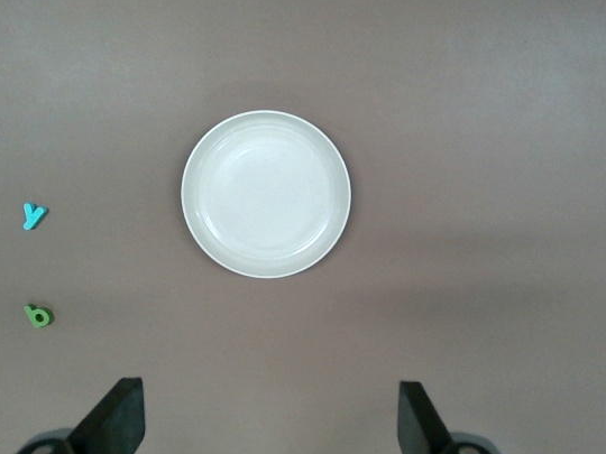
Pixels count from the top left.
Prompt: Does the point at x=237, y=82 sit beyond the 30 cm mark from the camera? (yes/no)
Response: yes

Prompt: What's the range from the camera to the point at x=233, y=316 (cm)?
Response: 56.4 cm

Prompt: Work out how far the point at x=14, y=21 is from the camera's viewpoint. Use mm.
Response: 484 mm

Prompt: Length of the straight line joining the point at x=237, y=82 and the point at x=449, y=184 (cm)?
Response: 28.4 cm

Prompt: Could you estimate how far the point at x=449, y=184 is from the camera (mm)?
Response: 538 mm

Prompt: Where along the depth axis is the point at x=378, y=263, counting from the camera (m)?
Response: 0.556 m

